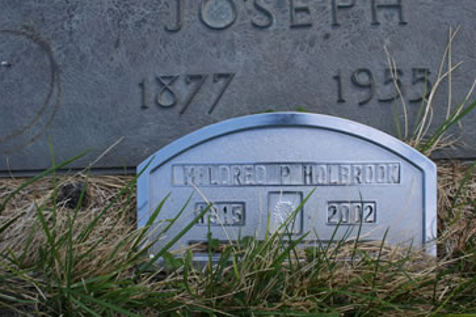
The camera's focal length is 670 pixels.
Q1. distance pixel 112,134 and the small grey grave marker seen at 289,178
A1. 0.12 m

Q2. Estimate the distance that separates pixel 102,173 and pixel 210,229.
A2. 0.09 m

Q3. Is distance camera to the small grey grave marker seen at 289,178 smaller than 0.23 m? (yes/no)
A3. No

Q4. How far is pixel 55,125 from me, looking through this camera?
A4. 0.41 m

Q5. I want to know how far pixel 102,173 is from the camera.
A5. 0.41 m

